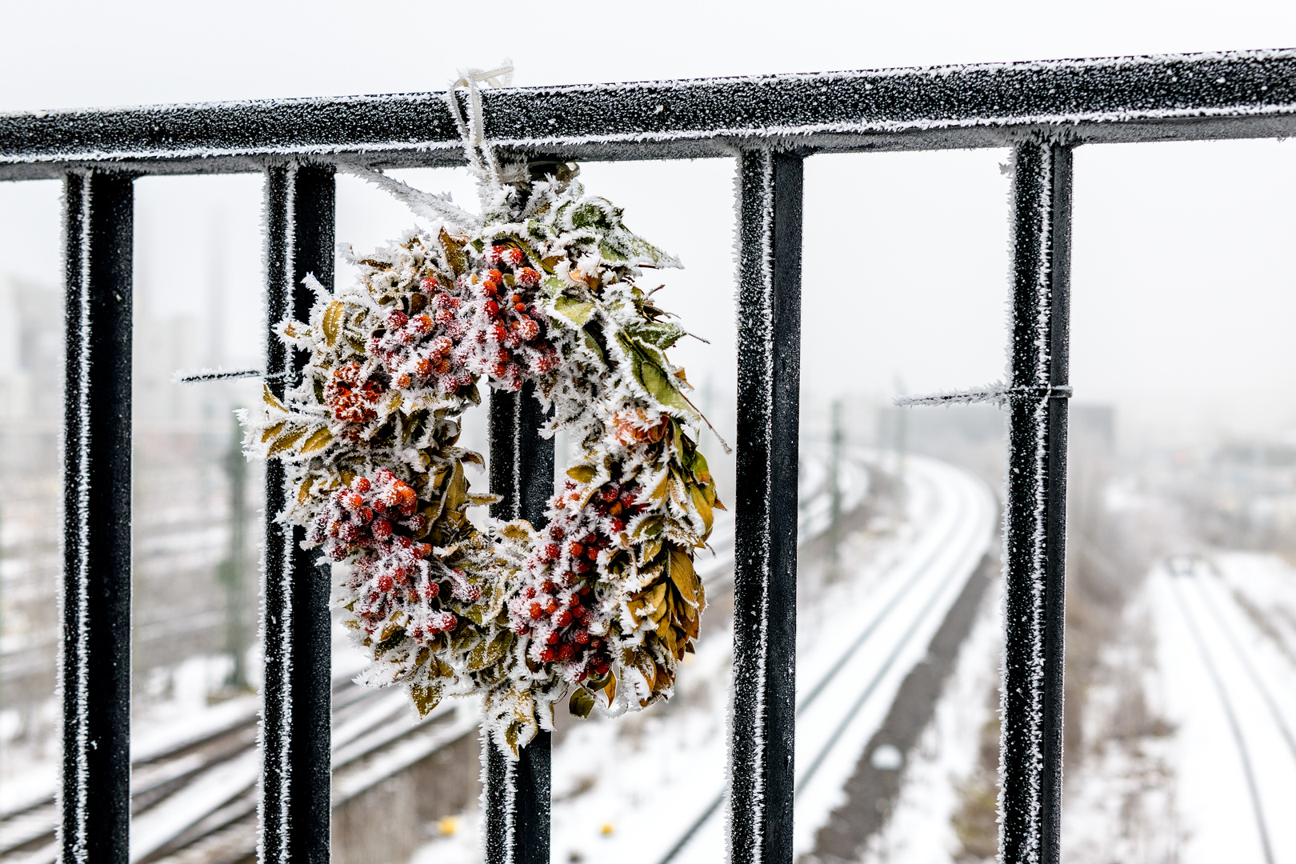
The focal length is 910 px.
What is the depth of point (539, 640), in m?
0.456
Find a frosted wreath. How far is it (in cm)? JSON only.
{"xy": [419, 486], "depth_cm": 48.9}
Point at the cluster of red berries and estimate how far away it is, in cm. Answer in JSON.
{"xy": [572, 579], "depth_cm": 45.5}
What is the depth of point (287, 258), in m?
0.526
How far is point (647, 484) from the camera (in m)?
0.442
